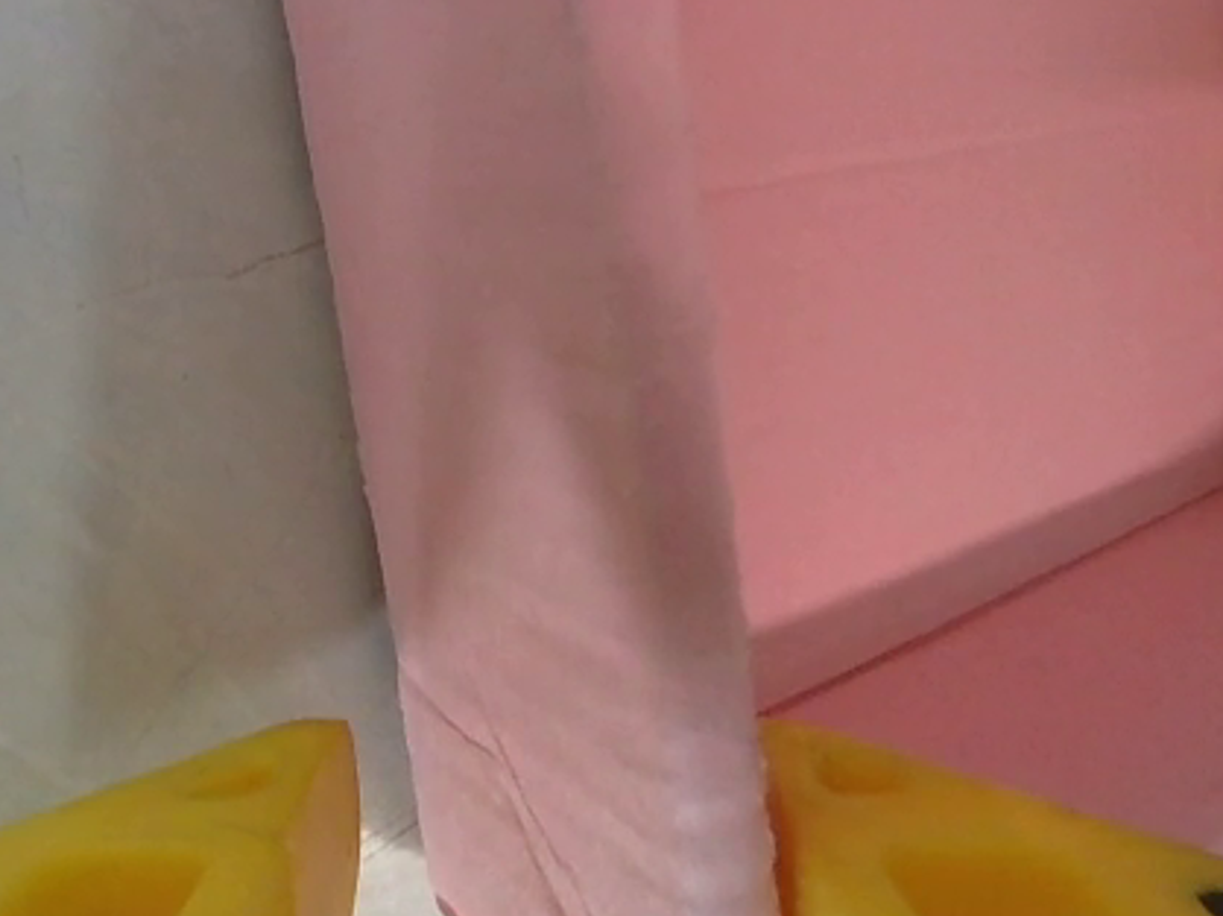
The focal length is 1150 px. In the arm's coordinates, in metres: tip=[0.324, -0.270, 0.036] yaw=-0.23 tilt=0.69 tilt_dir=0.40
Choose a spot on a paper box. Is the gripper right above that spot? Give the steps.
Paper box: pixel (958, 229)
Spot straight below the gripper: (447, 723)
Offset right in the picture ~ 0.065 m
Offset up in the picture ~ 0.046 m
Picture right, in the arm's axes = (cos(yaw), sin(yaw)) = (cos(-0.23), sin(-0.23)) = (0.974, -0.228)
Picture up, in the arm's axes = (-sin(yaw), cos(yaw)) = (0.228, 0.974)
Move = offset right * picture right + offset up * picture up = 0.065 * (0.974, -0.228) + 0.046 * (0.228, 0.974) = (0.074, 0.030) m
New position = tip + move = (0.324, -0.270) + (0.074, 0.030) = (0.398, -0.240) m
Length of the move = sqrt(0.074**2 + 0.030**2) = 0.080 m
Lined up (within 0.02 m)? 0.080 >= 0.02, so no
